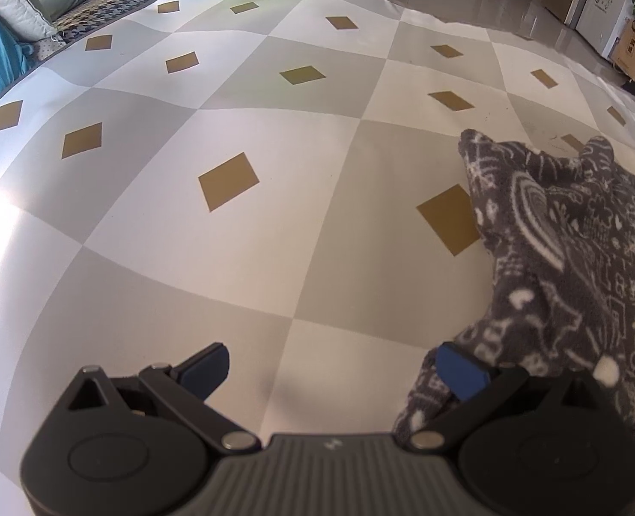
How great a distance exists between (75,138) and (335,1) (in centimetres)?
47.3

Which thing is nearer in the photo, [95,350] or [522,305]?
[522,305]

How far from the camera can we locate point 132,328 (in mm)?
174

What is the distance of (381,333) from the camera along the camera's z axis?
166 millimetres

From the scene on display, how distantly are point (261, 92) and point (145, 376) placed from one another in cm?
30.6

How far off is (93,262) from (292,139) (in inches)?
7.17

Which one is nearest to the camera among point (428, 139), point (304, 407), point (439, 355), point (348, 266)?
point (439, 355)

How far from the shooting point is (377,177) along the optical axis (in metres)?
0.22

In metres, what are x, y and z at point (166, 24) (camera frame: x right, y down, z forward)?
(-0.262, -0.400, 0.390)

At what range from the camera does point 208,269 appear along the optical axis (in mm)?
197

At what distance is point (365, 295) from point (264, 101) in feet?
0.75

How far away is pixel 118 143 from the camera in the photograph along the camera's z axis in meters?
0.24

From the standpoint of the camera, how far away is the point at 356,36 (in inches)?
15.41

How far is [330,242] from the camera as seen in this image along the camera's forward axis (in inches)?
7.71

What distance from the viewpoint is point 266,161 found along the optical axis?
240 mm

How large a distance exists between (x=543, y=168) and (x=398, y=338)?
0.17m

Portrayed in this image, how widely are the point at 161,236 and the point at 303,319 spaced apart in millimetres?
121

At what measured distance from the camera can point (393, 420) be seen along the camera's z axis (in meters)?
0.14

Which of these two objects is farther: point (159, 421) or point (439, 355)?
point (439, 355)

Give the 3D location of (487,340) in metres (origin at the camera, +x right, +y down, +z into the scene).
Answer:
(0.076, 0.036, 0.125)

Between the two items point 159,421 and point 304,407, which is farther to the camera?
point 304,407

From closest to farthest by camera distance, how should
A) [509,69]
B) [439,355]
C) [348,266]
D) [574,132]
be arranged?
1. [439,355]
2. [348,266]
3. [574,132]
4. [509,69]

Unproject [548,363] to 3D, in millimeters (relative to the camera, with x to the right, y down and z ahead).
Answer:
(112, 51, 119)
